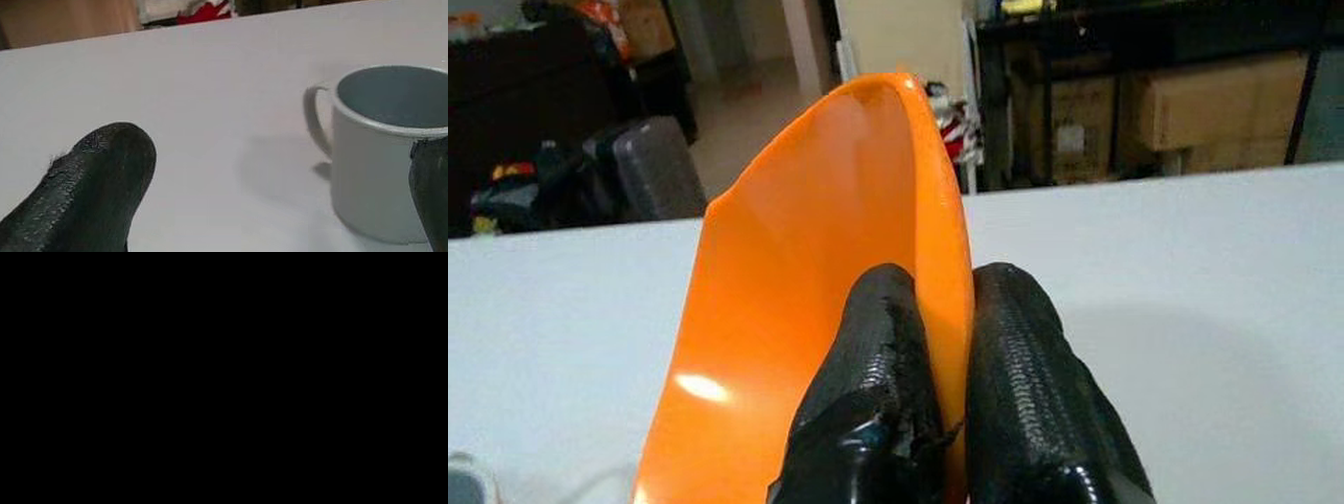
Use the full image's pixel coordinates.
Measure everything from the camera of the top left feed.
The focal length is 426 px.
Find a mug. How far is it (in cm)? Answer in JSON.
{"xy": [398, 143], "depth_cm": 20.3}
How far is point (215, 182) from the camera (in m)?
0.30
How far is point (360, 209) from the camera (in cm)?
23.6
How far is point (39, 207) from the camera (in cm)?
6.5
